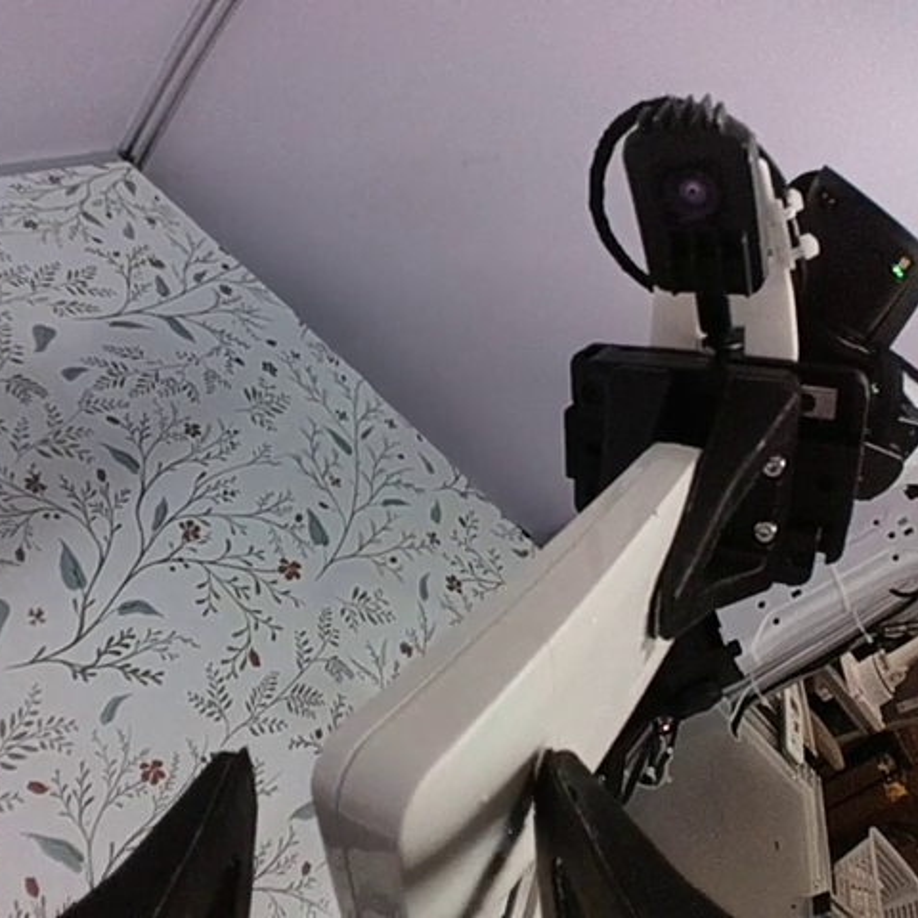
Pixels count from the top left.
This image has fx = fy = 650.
Exercise: find the lateral displacement from the fingertips to the floral cloth at (117, 536). Measure in cm.
left 17.0

